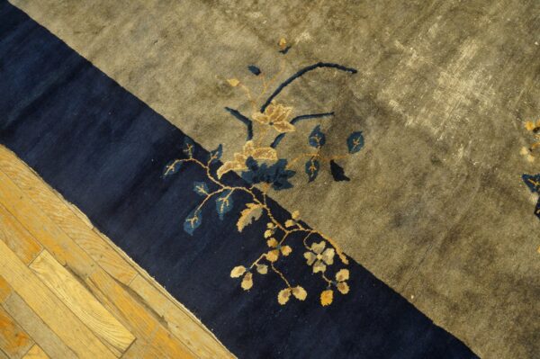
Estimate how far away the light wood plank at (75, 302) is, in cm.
104.3
